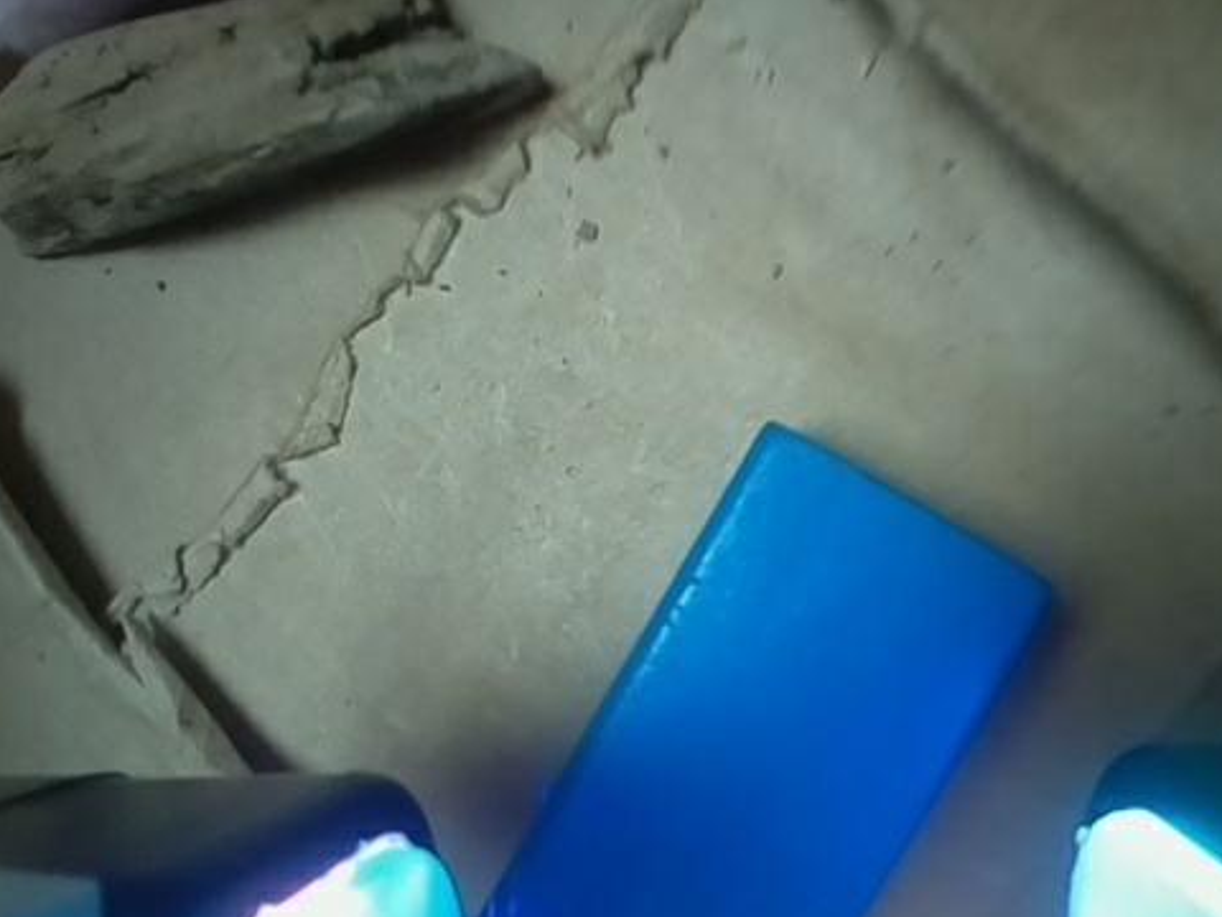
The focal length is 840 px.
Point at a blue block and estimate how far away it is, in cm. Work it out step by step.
Position in the image: (821, 663)
Opposite edges: (601, 708), (884, 875)
Apparent size = √((884 - 601)² + (875 - 708)²) = 329 px
True size ≈ 2.9 cm
Distance from the camera = focal length × true size / apparent size = 840 × 2.9 / 329 = 7.4 cm
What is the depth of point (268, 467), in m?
0.094
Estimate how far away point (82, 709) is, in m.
0.097
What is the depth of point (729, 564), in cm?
7.5
